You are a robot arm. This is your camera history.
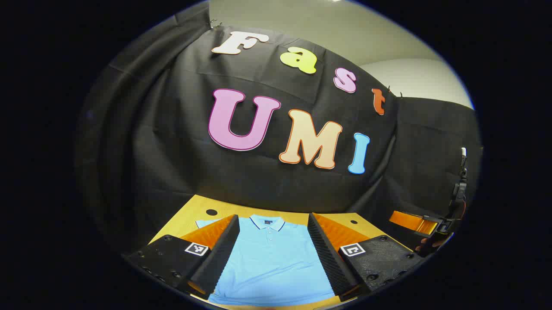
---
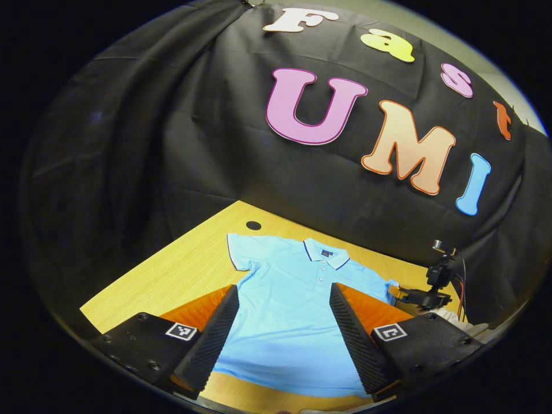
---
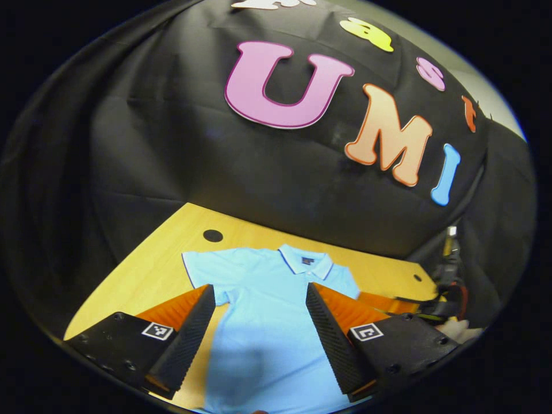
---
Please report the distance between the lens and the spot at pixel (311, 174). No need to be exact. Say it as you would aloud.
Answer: Four hundred ninety-seven millimetres
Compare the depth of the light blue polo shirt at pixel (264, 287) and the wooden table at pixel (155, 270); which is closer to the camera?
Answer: The wooden table
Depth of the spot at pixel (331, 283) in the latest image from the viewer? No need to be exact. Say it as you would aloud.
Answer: Four hundred three millimetres
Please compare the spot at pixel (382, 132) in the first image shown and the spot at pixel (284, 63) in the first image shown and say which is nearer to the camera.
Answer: The spot at pixel (284, 63) in the first image shown
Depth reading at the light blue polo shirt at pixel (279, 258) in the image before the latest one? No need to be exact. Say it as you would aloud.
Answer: Four hundred ninety-nine millimetres
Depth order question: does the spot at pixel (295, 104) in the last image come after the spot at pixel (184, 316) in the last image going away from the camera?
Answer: Yes
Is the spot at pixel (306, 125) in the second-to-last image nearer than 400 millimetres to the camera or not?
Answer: No
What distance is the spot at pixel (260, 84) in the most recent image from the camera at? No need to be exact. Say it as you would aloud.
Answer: Three hundred eighty-nine millimetres
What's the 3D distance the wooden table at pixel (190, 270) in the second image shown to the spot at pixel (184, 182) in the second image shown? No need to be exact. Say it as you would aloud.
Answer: Five hundred millimetres
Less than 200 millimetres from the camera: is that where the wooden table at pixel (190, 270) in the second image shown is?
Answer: No
